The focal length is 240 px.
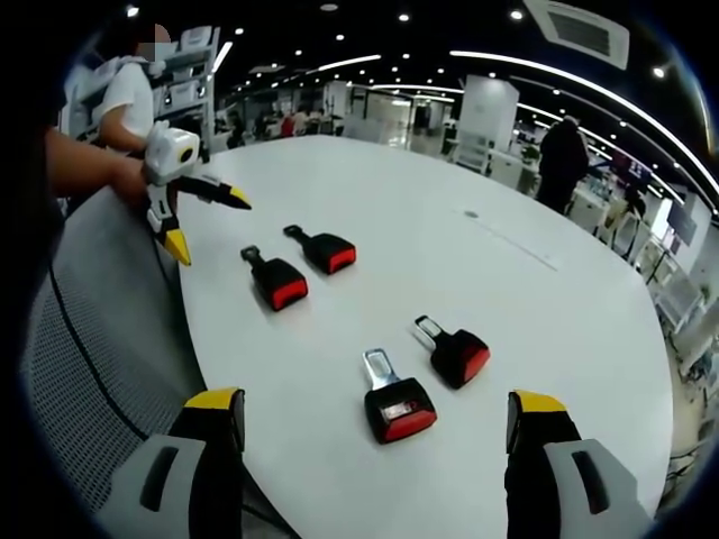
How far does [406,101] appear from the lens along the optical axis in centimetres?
477.8

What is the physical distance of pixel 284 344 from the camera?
0.236 m

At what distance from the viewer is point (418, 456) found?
0.158 m

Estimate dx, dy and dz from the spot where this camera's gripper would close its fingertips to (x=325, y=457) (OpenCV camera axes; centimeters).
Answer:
(-3.8, 8.4, 2.7)

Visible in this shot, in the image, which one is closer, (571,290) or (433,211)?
(571,290)

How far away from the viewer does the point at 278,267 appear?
0.285 m

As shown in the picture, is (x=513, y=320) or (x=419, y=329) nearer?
(x=419, y=329)

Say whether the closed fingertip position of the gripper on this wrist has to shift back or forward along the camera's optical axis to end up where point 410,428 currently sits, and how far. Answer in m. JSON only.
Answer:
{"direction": "forward", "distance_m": 0.037}

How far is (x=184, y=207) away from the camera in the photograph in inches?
19.91

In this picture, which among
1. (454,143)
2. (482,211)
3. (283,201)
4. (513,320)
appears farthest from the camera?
(454,143)

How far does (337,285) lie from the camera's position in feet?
1.030

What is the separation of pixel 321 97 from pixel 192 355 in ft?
21.600

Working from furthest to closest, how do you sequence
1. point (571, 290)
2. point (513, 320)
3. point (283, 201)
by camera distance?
point (283, 201), point (571, 290), point (513, 320)

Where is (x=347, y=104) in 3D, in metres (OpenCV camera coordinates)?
(-0.483, -4.340, 4.791)

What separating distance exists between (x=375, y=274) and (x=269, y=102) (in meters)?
6.295

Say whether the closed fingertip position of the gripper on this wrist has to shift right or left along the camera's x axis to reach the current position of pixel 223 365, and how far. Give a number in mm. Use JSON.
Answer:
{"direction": "left", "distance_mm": 153}

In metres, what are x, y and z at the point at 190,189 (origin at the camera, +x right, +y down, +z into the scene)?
(-0.261, -0.133, 0.264)

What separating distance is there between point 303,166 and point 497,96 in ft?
16.157

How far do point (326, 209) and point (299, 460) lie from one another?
464 millimetres

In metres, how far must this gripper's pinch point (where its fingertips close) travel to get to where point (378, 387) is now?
0.086

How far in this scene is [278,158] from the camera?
92.7 cm

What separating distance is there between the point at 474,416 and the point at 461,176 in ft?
3.184

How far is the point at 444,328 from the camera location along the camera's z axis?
0.890 ft

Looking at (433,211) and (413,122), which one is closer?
(433,211)

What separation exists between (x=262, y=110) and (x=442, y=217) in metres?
6.036

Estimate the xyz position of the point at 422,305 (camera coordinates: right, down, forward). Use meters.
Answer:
(0.071, 0.034, 0.298)

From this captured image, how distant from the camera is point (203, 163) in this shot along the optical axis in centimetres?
95.3
